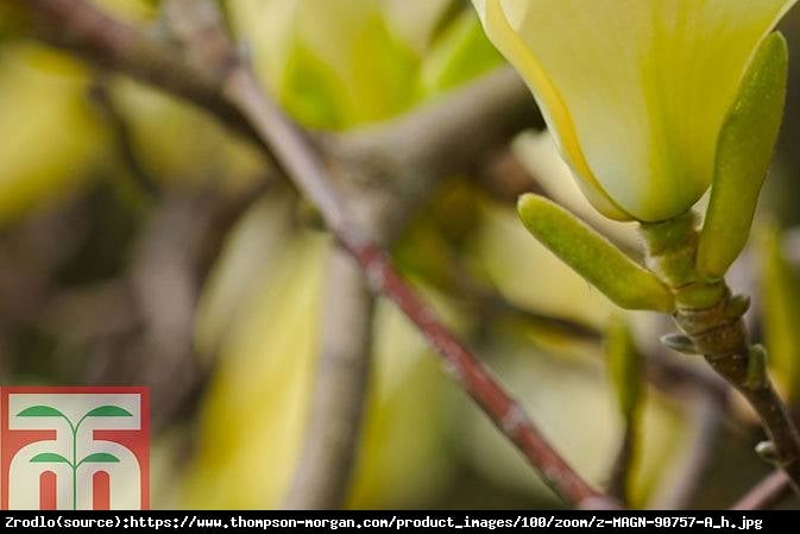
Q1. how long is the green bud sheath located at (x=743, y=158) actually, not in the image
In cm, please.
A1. 3.1cm

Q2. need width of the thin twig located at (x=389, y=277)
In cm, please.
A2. 0.4cm

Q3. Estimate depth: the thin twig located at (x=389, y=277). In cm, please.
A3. 34.4cm

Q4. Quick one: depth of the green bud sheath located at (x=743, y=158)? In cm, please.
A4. 30.4cm

